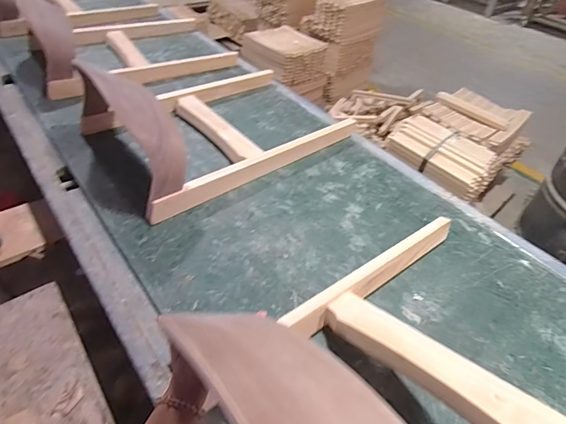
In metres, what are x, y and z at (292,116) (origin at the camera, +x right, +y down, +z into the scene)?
(0.036, -0.347, 1.349)

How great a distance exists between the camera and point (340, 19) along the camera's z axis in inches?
88.49

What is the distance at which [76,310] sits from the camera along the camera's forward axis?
1496 millimetres

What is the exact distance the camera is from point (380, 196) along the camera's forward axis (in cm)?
105.1

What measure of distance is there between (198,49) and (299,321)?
1497 mm

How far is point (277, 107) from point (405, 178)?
22.22 inches

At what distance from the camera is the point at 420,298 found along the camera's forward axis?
2.652 feet

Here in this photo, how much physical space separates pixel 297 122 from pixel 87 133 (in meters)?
0.67

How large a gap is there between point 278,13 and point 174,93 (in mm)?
1625

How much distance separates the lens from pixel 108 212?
3.148ft

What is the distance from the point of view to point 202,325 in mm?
446

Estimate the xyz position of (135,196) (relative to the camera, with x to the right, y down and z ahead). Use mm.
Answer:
(-387, -40, 1006)

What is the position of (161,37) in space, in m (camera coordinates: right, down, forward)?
(-0.558, -0.809, 1.754)

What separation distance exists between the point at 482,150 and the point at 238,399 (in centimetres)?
154.1

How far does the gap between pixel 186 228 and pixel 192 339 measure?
22.16 inches

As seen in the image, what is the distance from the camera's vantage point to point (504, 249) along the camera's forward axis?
0.92 meters

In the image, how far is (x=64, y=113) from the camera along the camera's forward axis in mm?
1275

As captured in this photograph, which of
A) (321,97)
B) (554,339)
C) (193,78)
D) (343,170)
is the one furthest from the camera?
(321,97)

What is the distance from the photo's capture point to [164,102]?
1.24 meters

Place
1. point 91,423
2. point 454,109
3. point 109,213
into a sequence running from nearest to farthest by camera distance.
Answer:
point 91,423 < point 109,213 < point 454,109

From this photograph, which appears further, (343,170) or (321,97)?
(321,97)

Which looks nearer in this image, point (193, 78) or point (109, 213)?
point (109, 213)
